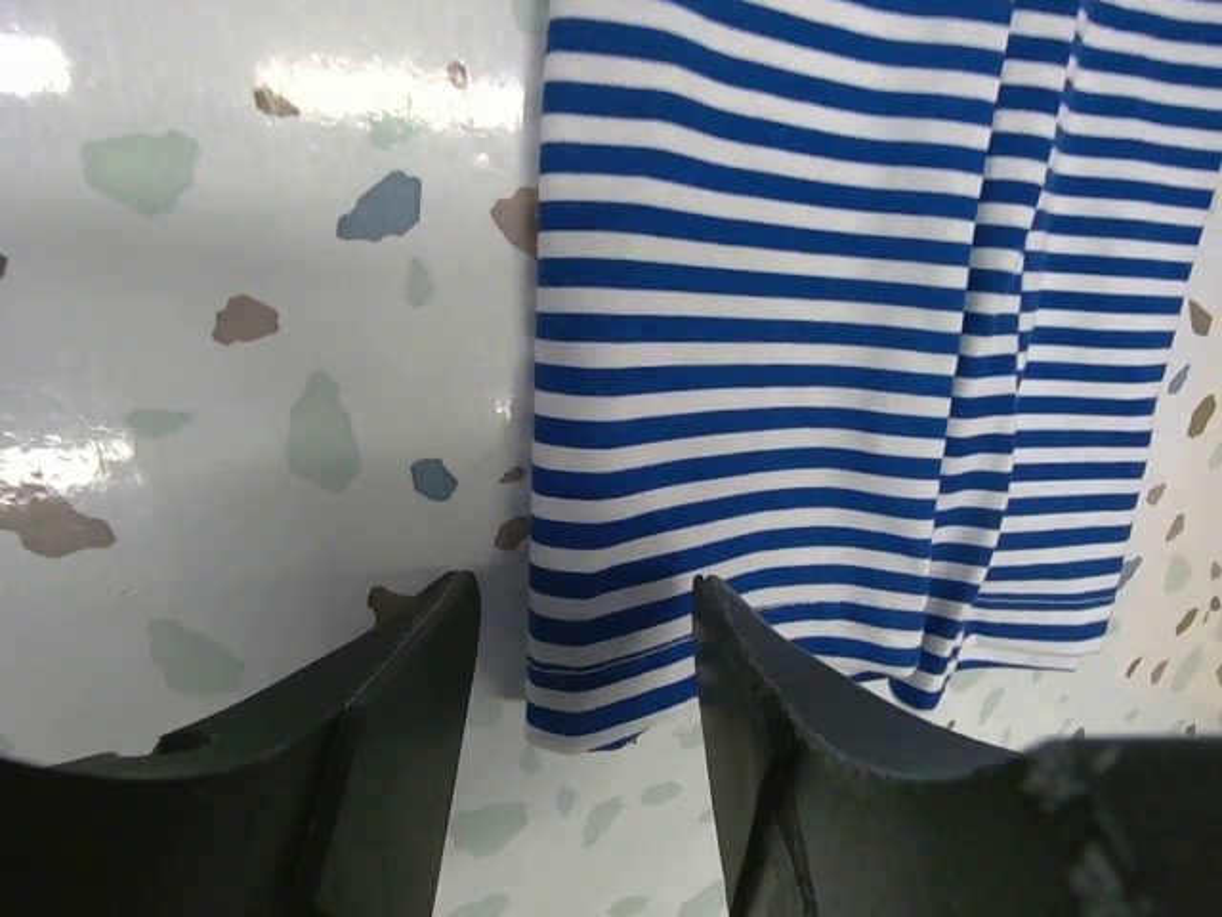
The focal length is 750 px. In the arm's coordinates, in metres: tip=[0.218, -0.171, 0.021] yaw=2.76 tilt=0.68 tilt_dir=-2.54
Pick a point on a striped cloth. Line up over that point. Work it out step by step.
Striped cloth: at (867, 247)
Going straight down, the gripper lands at: (579, 585)
Offset right in the image ≈ 0.070 m
Offset up in the image ≈ 0.066 m
Image right, in the arm's axes = (cos(yaw), sin(yaw)) = (cos(2.76), sin(2.76)) = (-0.928, 0.372)
Image up, in the arm's axes = (-sin(yaw), cos(yaw)) = (-0.372, -0.928)
Move = offset right * image right + offset up * image up = 0.070 * (-0.928, 0.372) + 0.066 * (-0.372, -0.928) = (-0.090, -0.035) m
Target = tip + move = (0.218, -0.171) + (-0.090, -0.035) = (0.128, -0.206) m
Distance to move = sqrt((-0.090)^2 + (-0.035)^2) = 0.097 m
Lined up to begin with (within 0.02 m)? 0.097 >= 0.02, so no
